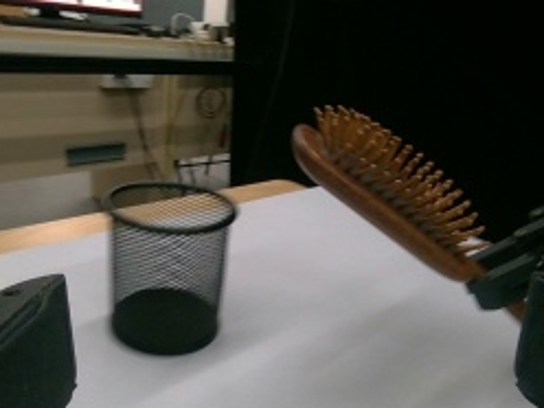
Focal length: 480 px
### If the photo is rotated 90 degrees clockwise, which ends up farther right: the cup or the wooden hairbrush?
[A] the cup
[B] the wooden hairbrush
[B] the wooden hairbrush

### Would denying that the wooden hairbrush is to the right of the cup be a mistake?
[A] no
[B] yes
[B] yes

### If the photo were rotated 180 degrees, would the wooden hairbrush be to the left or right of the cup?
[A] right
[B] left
[B] left

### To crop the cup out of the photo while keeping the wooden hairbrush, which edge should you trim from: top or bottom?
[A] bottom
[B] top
[A] bottom

